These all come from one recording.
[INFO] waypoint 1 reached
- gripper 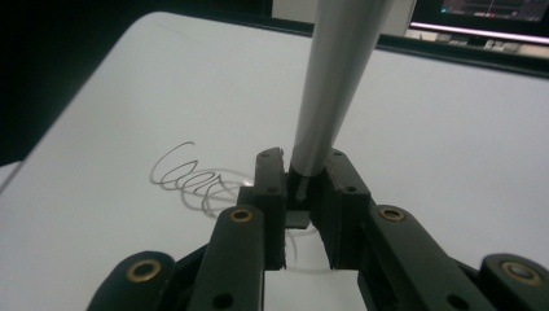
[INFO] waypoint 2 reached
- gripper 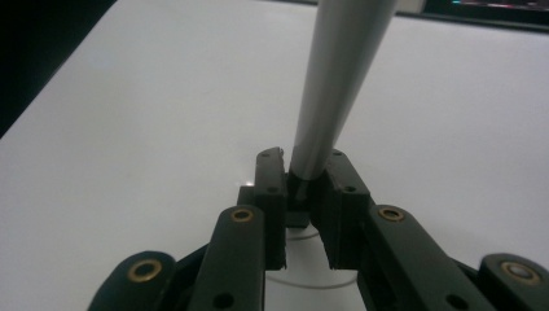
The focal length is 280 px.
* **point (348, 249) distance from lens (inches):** 3.1
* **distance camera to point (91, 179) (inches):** 6.8
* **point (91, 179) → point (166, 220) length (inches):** 2.6
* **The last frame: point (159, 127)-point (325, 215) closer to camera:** point (325, 215)
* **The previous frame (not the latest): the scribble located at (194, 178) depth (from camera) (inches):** 7.2
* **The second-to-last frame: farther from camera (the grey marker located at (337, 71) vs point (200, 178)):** point (200, 178)
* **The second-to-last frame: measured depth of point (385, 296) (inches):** 2.5
